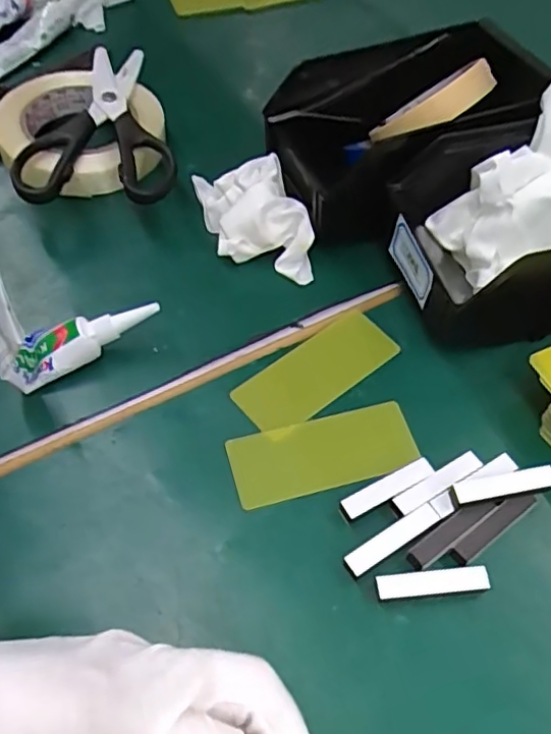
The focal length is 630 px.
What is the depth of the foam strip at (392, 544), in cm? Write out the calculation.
Endpoints: (348, 569), (436, 509)
True span ≈ 5.1 cm
Span in pixels = √((436 − 348)² + (569 − 509)²) = 107 px
Depth = focal length × true span ÷ span in pixels = 630 × 5.1 ÷ 107 = 30.0 cm
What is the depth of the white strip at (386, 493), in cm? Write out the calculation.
Endpoints: (342, 513), (430, 464)
True span ≈ 5.0 cm
Span in pixels = √((430 − 342)² + (513 − 464)²) = 101 px
Depth = focal length × true span ÷ span in pixels = 630 × 5.0 ÷ 101 = 31.2 cm
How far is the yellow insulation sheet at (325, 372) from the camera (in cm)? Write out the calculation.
Endpoints: (250, 419), (382, 330)
True span ≈ 9.2 cm
Span in pixels = √((382 − 250)² + (419 − 330)²) = 159 px
Depth = focal length × true span ÷ span in pixels = 630 × 9.2 ÷ 159 = 36.5 cm
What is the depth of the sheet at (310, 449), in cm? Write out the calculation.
Endpoints: (233, 476), (411, 432)
True span ≈ 9.7 cm
Span in pixels = √((411 − 233)² + (476 − 432)²) = 183 px
Depth = focal length × true span ÷ span in pixels = 630 × 9.7 ÷ 183 = 33.4 cm
